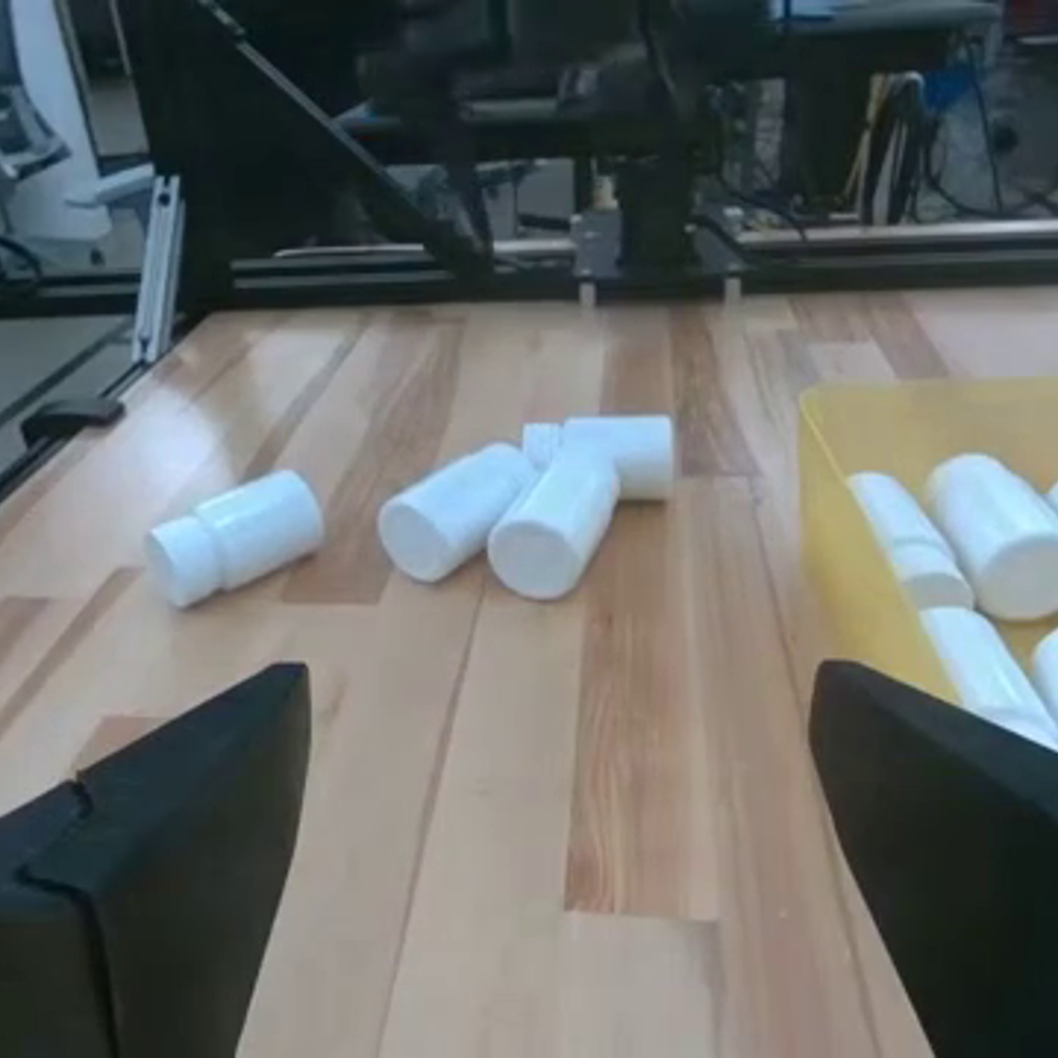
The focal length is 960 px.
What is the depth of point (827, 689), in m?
0.10
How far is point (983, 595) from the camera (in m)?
0.35
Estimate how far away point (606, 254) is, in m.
0.72
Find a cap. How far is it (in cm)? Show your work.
Location: (186, 556)
Opposite edges: (167, 525), (204, 599)
Size in pixels = √((204 − 167)² + (599 − 525)²) = 83 px
Actual size ≈ 3.4 cm
Distance = focal length × actual size ÷ size in pixels = 960 × 3.4 ÷ 83 = 39.3 cm
